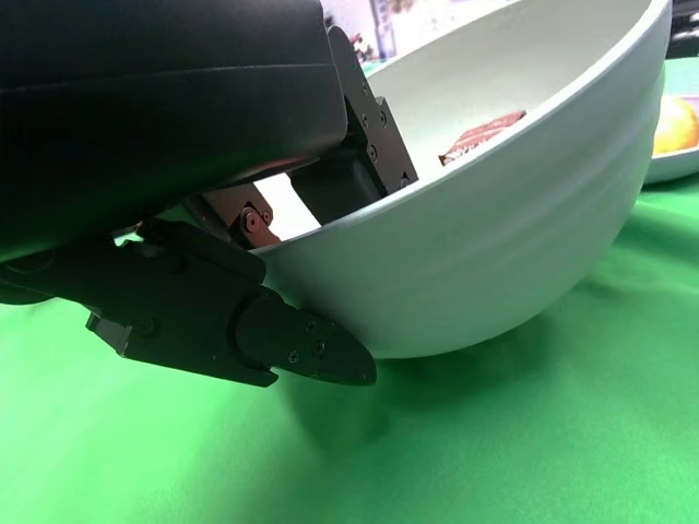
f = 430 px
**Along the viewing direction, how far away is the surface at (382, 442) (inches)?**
Around 6.2in.

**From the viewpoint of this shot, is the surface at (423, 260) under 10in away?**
Yep.

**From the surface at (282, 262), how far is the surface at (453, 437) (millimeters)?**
Around 87mm, point to point.

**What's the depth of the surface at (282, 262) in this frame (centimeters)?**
12.6cm or so.

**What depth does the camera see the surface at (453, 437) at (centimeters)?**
Approximately 15.1cm.

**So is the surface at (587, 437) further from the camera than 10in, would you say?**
Nope.

